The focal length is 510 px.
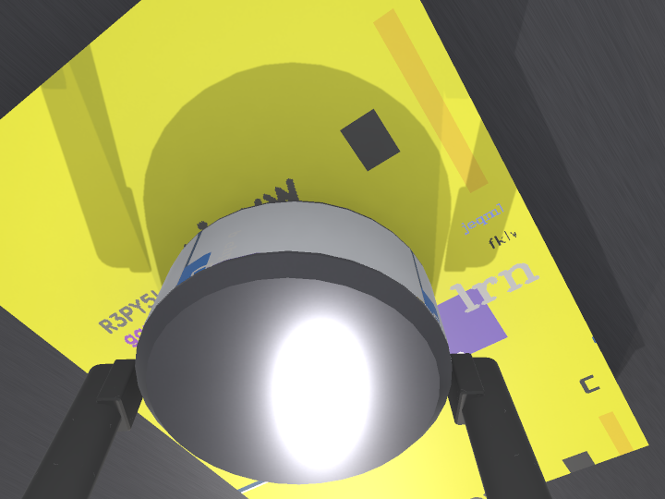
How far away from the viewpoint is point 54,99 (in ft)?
0.416

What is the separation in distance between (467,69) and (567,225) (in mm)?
69

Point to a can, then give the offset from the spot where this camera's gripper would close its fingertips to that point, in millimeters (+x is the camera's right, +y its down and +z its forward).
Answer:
(295, 345), offset (2, -12, -21)

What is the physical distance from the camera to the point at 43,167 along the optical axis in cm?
13.7

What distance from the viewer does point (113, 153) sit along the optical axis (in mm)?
135

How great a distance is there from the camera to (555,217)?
17.8 cm

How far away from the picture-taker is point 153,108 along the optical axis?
0.421 feet

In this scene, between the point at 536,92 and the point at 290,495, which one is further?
the point at 290,495

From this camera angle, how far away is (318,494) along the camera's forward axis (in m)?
0.216

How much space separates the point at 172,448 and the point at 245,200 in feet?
0.519

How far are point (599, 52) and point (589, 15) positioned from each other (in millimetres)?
11

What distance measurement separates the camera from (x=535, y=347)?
0.565 feet

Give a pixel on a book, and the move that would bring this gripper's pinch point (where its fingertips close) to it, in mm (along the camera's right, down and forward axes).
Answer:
(305, 130), offset (4, -66, -13)

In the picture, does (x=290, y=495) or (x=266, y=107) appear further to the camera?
(x=290, y=495)

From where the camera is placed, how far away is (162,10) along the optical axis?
116mm

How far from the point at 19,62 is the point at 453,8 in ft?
0.417

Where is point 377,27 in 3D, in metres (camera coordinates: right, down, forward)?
(0.011, -0.052, 0.119)

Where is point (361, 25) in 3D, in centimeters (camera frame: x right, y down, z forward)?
(0.7, -5.2, 11.8)

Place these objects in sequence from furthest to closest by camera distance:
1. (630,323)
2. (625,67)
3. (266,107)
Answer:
(630,323) > (625,67) > (266,107)
